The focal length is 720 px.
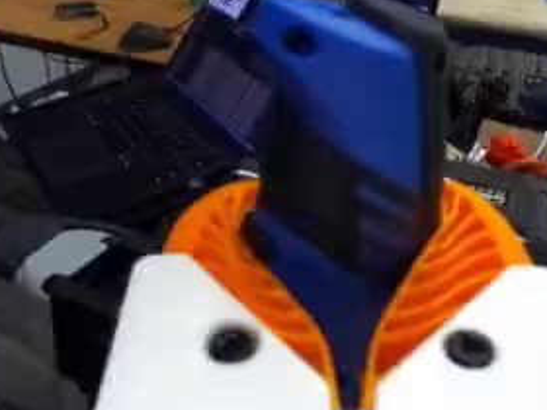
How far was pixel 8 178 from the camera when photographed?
2.625 metres

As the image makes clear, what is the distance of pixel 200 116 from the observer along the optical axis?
1.065m

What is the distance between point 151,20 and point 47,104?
2.477ft

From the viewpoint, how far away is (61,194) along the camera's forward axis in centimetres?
90.5

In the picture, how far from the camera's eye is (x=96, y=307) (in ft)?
1.253

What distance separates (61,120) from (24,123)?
0.051 metres

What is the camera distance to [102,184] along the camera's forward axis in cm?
92.0

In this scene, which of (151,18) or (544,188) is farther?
(151,18)

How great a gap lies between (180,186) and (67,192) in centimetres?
13.8

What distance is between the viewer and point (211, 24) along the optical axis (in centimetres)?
108.8

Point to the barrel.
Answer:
(348, 123)

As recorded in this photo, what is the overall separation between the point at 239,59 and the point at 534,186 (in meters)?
0.450

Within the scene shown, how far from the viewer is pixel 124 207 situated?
87.0 centimetres

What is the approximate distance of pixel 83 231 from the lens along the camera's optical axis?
0.438 m

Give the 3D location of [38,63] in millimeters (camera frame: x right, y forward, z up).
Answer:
(-1025, 3166, 624)

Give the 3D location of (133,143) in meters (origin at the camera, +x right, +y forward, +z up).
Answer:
(-0.193, 1.008, 0.087)
